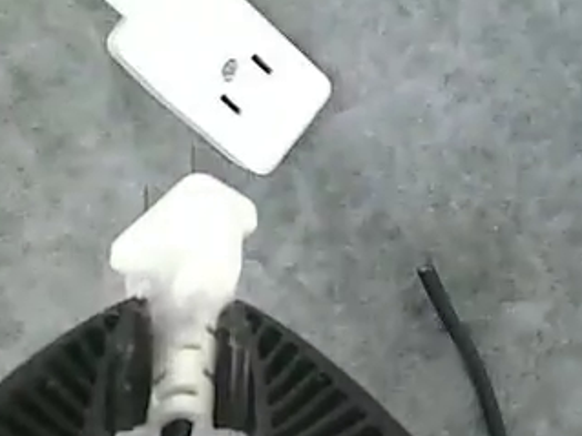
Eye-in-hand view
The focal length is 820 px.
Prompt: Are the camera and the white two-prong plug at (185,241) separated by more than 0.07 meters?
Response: yes

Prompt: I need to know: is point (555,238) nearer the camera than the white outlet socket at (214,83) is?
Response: no

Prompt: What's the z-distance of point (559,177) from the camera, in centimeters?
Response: 25.3 centimeters

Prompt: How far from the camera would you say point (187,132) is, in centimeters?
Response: 21.7 centimeters

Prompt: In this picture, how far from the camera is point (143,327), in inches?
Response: 4.9 inches

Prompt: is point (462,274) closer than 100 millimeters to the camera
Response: no

